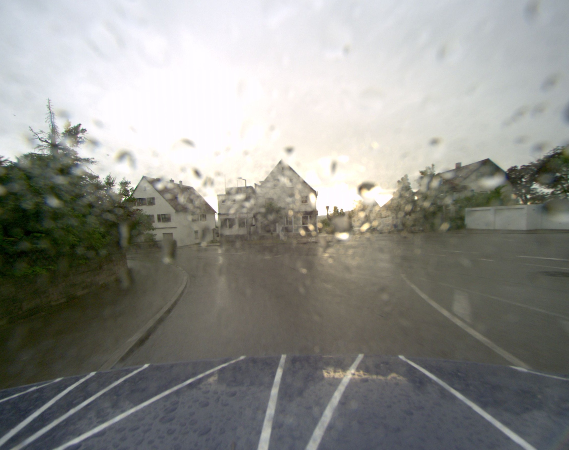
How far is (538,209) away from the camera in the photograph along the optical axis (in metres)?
23.4

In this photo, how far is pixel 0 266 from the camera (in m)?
4.49

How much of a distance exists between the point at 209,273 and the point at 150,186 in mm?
32543

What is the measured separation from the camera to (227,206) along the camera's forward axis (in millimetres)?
34422

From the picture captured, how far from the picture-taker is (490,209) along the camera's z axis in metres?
26.2

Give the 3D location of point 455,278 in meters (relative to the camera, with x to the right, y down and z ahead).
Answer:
(4.79, 1.51, 6.30)

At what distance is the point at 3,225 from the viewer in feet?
16.4

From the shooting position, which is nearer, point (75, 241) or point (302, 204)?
point (75, 241)

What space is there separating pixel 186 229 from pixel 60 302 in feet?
115

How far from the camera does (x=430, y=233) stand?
27.4m

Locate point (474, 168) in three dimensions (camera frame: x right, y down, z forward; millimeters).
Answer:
(29155, -8593, 35785)

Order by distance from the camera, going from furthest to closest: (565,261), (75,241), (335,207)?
(335,207) > (565,261) > (75,241)

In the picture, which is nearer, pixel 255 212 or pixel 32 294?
pixel 32 294

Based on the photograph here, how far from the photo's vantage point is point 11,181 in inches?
253

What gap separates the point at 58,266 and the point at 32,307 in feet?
4.56

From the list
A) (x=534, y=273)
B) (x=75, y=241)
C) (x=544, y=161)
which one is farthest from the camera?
(x=544, y=161)

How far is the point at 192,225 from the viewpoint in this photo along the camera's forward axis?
40.7 metres

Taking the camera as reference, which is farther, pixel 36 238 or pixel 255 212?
pixel 255 212

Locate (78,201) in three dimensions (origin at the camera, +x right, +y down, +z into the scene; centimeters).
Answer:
(-678, -76, 759)

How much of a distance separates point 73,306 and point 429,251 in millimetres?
14921

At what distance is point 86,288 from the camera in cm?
692

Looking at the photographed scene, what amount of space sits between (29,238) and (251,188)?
29987 millimetres

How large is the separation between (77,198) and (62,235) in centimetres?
201
